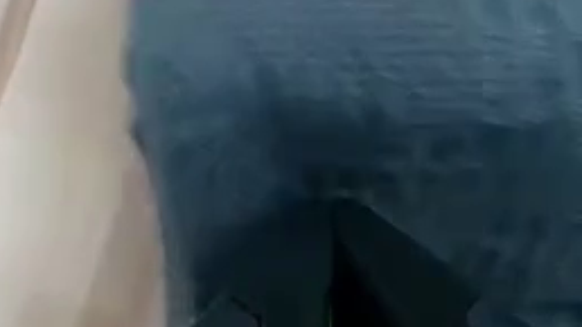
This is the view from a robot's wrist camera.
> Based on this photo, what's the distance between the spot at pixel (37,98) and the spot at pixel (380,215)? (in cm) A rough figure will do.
Approximately 10 centimeters
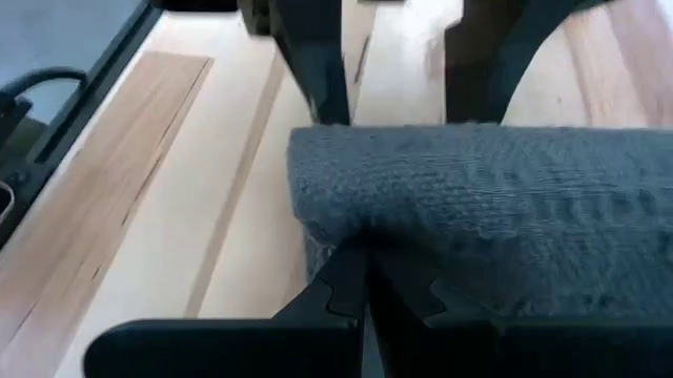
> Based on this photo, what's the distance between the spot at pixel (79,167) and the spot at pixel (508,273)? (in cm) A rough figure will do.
Approximately 19 centimeters
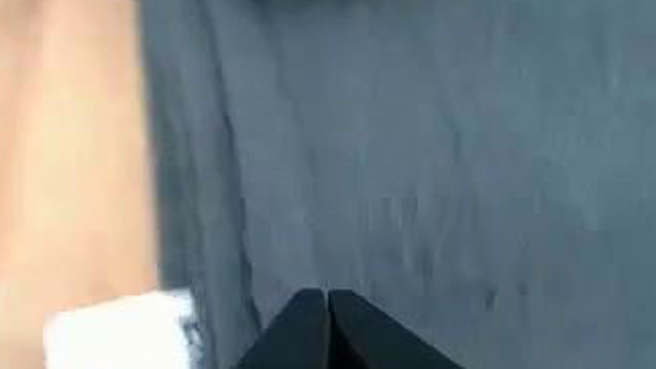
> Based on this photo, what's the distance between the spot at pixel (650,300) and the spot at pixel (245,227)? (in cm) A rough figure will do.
Approximately 8 centimeters
